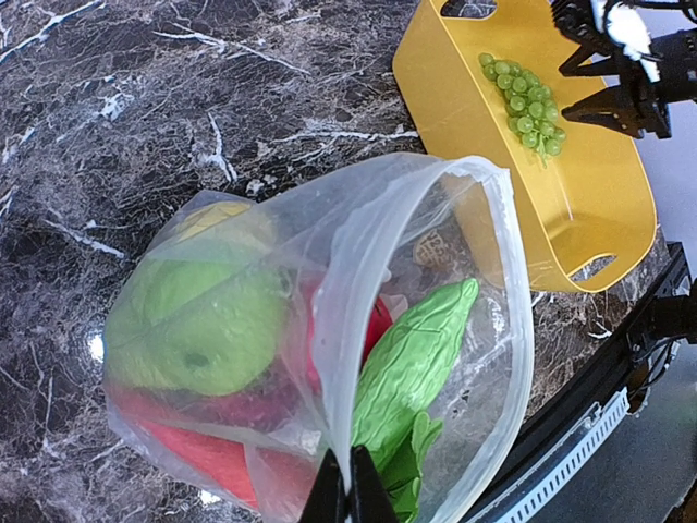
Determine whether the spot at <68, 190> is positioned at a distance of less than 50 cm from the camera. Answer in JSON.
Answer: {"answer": true}
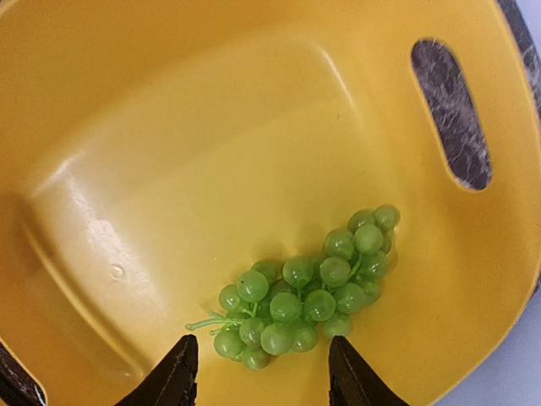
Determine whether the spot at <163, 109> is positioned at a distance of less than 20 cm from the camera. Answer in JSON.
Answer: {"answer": true}
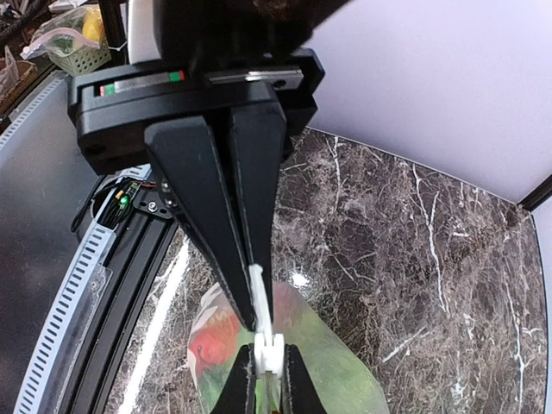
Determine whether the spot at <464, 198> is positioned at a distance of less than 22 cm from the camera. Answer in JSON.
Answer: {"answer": false}
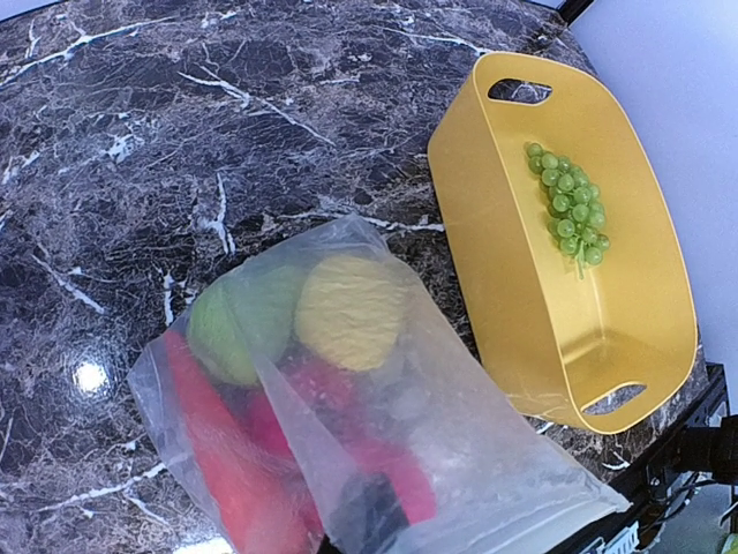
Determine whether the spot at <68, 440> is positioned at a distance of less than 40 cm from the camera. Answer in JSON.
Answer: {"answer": true}
